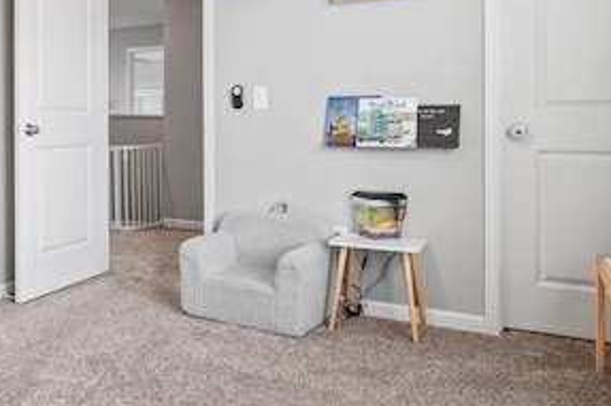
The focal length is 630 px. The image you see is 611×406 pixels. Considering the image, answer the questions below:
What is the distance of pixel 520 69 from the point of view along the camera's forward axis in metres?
3.06

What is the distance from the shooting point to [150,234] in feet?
17.6

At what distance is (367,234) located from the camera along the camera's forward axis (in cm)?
311

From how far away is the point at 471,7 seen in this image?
9.96 feet

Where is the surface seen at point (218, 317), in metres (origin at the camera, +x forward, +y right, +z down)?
(3.03, -0.42, 0.53)

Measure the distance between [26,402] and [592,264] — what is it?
242 cm

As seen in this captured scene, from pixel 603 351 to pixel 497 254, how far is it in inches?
23.0

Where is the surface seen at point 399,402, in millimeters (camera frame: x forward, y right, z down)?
(2332, 287, 658)

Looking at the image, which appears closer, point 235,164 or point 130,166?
point 235,164

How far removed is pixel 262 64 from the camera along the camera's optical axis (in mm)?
3388

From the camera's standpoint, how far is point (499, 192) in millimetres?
3115

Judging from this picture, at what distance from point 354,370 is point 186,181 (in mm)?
3580

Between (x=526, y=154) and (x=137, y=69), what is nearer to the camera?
(x=526, y=154)

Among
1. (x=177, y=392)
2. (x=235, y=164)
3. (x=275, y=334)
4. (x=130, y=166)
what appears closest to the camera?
(x=177, y=392)

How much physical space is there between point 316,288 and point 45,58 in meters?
1.86

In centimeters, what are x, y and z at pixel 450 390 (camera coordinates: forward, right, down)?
(248, 48, 64)

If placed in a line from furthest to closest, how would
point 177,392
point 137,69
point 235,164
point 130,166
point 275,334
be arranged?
point 137,69
point 130,166
point 235,164
point 275,334
point 177,392

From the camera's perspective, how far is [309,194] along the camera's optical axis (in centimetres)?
339

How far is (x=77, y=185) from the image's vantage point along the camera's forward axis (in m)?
3.54

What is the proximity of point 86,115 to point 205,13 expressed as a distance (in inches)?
37.2

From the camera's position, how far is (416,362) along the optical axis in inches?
107

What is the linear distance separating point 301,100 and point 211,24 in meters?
0.68
